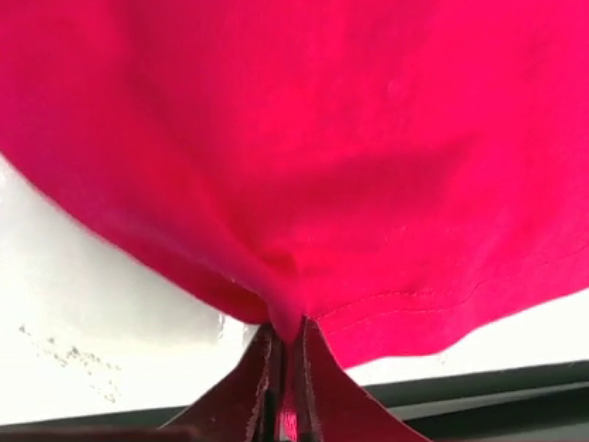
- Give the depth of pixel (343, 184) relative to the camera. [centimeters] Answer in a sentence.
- Pixel (343, 184) lies at roughly 14.0 cm from the camera.
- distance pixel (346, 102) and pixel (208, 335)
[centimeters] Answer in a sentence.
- The 3D distance between pixel (346, 102) and pixel (208, 335) comes to 7.1 cm.
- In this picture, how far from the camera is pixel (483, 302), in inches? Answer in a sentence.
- From where the picture was taken, pixel (483, 302) is about 6.9 in away.
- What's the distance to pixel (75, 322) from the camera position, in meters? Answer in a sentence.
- From where the picture was taken, pixel (75, 322) is about 0.135 m away.
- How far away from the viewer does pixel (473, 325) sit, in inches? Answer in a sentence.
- The distance between the lens and pixel (473, 325) is 7.1 in.
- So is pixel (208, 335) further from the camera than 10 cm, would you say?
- yes
